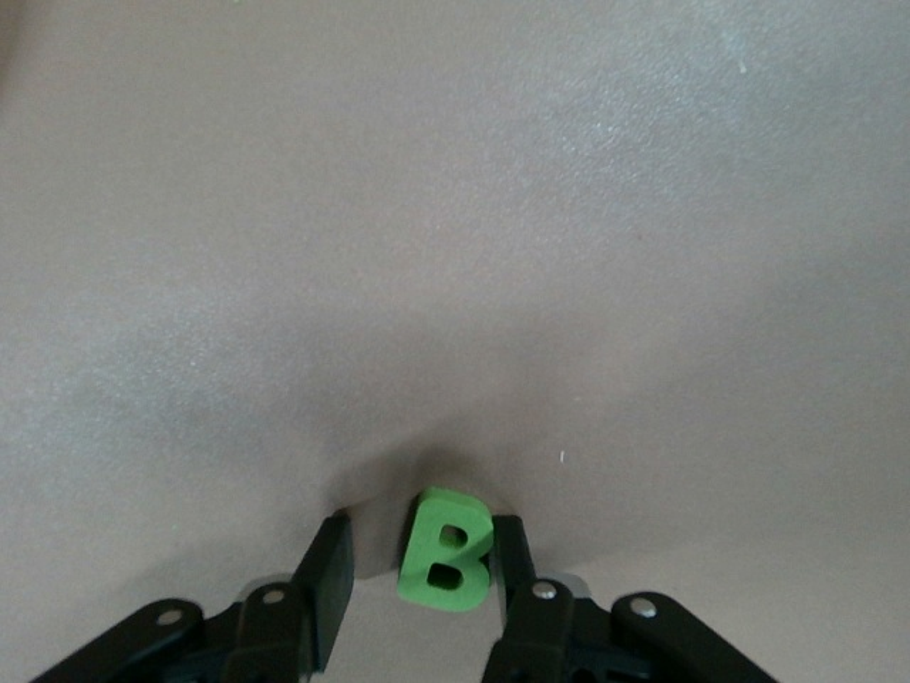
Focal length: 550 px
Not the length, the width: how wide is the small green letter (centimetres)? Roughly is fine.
2 centimeters
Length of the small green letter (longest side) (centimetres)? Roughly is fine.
3 centimeters
